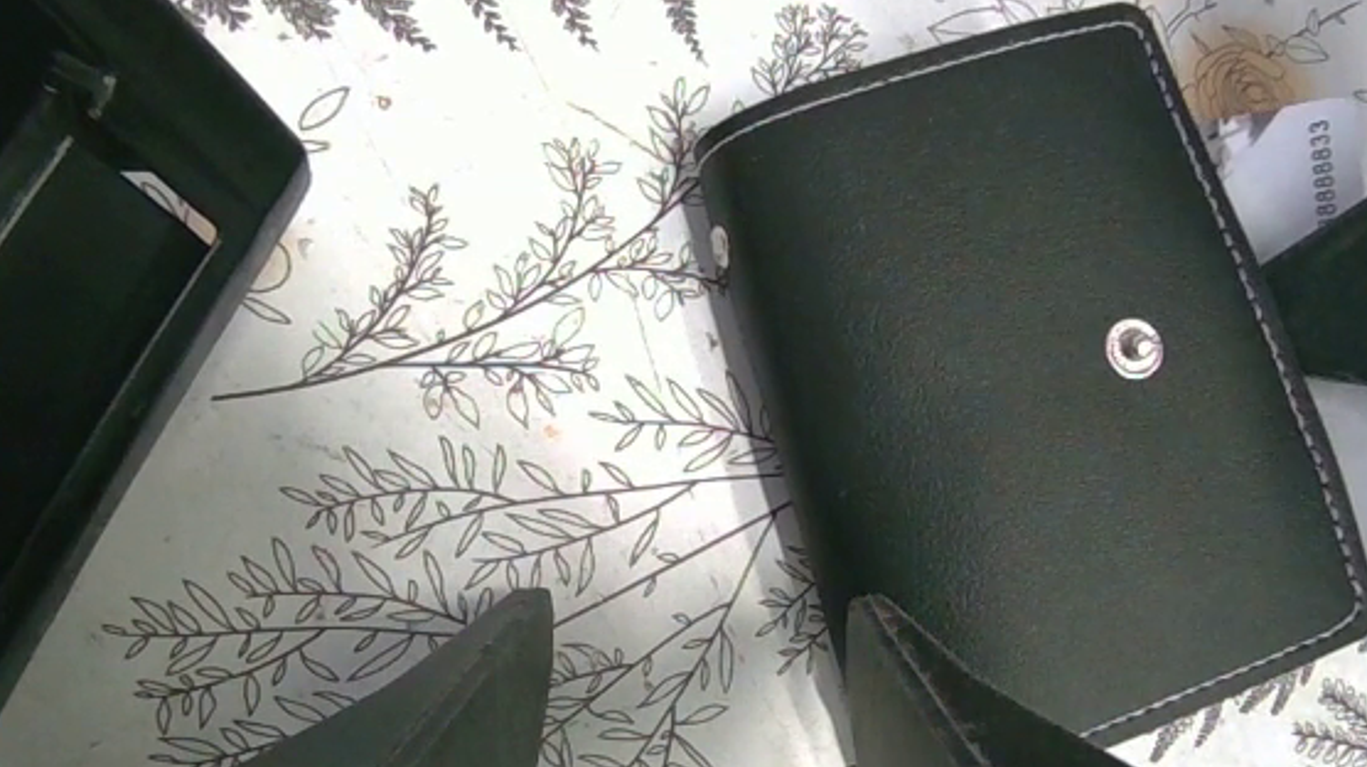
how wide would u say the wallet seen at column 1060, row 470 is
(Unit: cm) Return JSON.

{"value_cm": 7.7}

